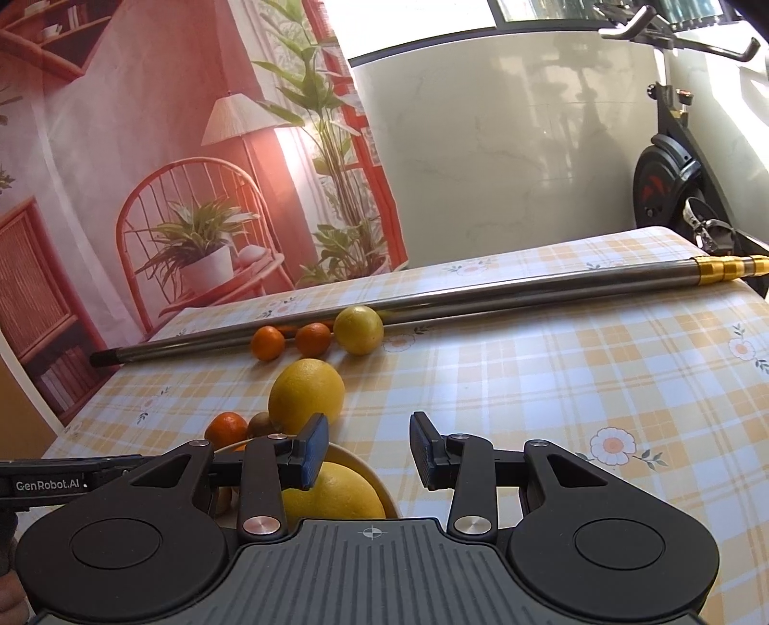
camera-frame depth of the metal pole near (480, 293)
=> Around 329 mm.
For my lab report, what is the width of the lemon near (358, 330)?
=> Around 46 mm.
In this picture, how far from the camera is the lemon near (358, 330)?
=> Around 325 mm.
